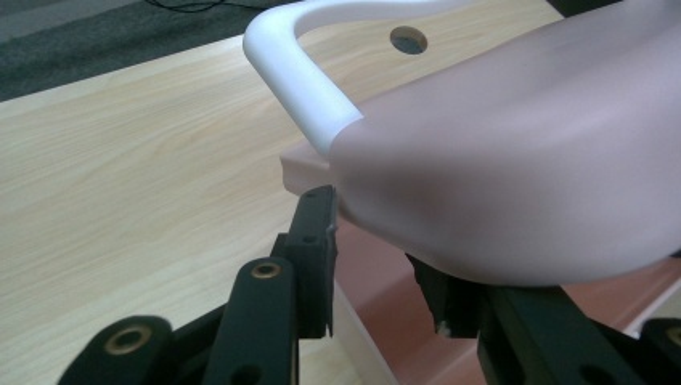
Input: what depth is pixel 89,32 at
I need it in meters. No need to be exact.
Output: 1.15 meters.
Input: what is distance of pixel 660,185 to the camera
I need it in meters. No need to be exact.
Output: 0.06 meters.
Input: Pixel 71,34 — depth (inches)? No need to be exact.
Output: 45 inches.
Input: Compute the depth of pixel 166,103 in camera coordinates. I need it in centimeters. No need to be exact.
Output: 35 centimeters.
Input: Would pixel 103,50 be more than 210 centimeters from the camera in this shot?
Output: No.
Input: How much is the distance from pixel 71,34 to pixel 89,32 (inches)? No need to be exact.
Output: 2 inches.
